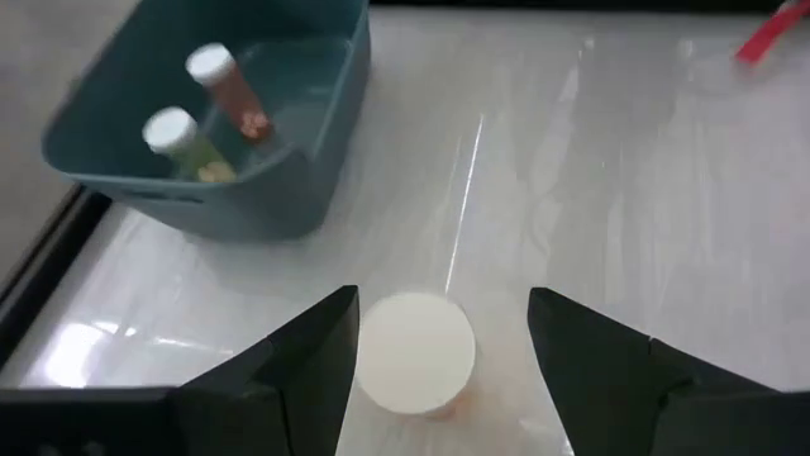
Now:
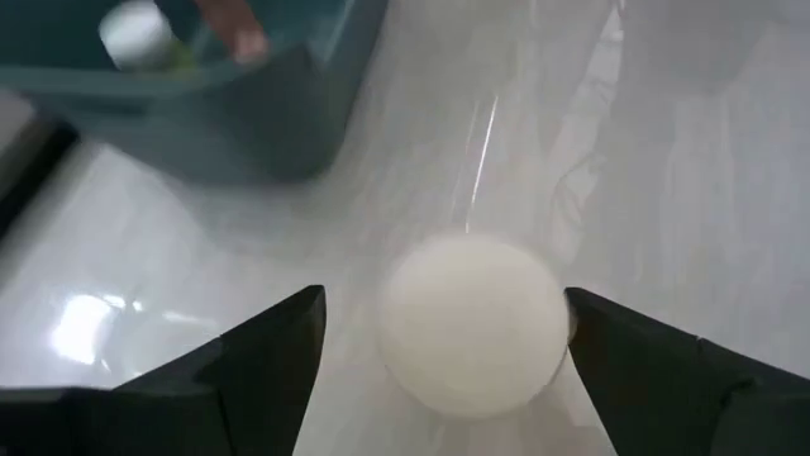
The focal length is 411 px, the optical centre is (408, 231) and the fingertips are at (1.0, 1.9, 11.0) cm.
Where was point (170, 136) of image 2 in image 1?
[198, 211]
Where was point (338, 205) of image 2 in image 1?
[328, 255]
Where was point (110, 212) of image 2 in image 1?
[141, 262]
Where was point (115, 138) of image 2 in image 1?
[151, 211]
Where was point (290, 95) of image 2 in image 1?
[290, 182]
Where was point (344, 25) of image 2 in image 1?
[329, 124]
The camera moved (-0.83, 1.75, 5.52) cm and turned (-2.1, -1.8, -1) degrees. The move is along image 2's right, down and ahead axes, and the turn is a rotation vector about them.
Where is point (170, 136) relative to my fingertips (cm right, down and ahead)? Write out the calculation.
Match in image 1: (198, 211)
Lens distortion: small
Corrected for the turn = (198, 211) rotated by (2.1, 1.8, 1) degrees = (214, 193)
Disparity in y = 193 − 136 = 57 px
Pixels from centre = 193 − 231 = -38 px
Depth = (focal length × move down − pixels from centre × move ahead) ÷ disparity = (411 × 1.75 − (-38) × 5.52) ÷ 57 = (719.25 − (-209.76)) ÷ 57 = 929.01 ÷ 57 = 16.3 cm
Right of the camera ≈ -9.6 cm
Down from the camera ≈ -3.8 cm
Offset = (right, down, depth) − fingertips = (-9.6, -3.8, 16.3) − (1.0, 1.9, 11.0) = (-10.6, -5.7, 5.3) cm
Between the fingers? no
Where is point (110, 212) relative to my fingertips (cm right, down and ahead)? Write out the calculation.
Match in image 1: (141, 262)
Lens distortion: small
Corrected for the turn = (141, 262) rotated by (2.1, 1.8, 1) degrees = (159, 242)
Disparity in x = 159 − 110 = 49 px
Pixels from centre = 159 − 408 = -249 px
Depth = (focal length × move right − pixels from centre × move ahead) ÷ disparity = (411 × (-0.83) − (-249) × 5.52) ÷ 49 = (-341.13 − (-1374.48)) ÷ 49 = 1033.35 ÷ 49 = 21.1 cm
Right of the camera ≈ -15.5 cm
Down from the camera ≈ -1.0 cm
Offset = (right, down, depth) − fingertips = (-15.5, -1.0, 21.1) − (1.0, 1.9, 11.0) = (-16.5, -2.9, 10.1) cm
Between the fingers? no
